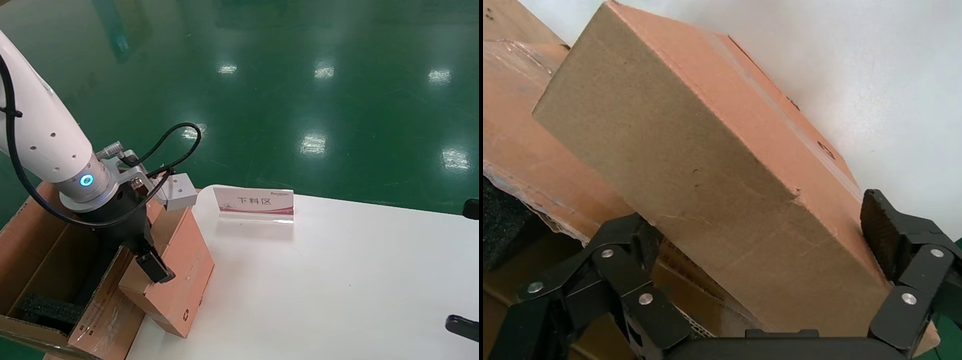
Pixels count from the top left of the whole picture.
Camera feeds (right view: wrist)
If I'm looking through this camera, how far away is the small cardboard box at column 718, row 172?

I'd estimate 11.7 cm.

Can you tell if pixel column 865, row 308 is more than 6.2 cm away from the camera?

Yes.

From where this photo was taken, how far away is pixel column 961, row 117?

I'd estimate 33.8 cm.

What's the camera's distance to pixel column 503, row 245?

37.2 cm.

